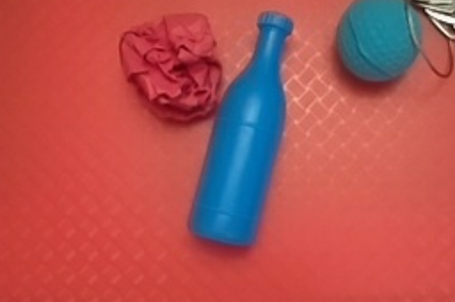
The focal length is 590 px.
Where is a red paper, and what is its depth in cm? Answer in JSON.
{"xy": [173, 66], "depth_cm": 27.0}
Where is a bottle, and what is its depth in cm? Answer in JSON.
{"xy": [244, 134], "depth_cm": 27.2}
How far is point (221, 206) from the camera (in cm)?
27.1
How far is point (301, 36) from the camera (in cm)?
31.0
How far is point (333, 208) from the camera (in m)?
0.302
